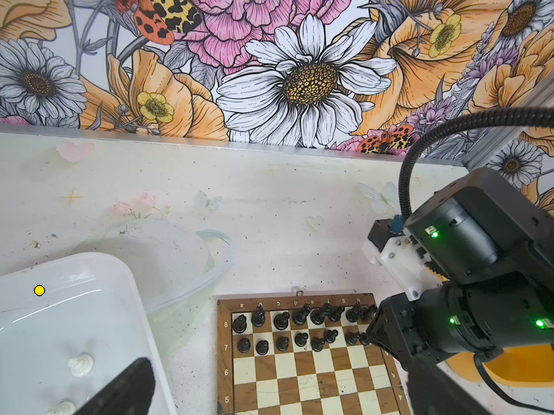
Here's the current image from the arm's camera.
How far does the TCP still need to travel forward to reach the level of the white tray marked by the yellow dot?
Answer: Close to 168 mm.
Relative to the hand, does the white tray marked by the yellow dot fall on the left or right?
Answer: Looks like left.
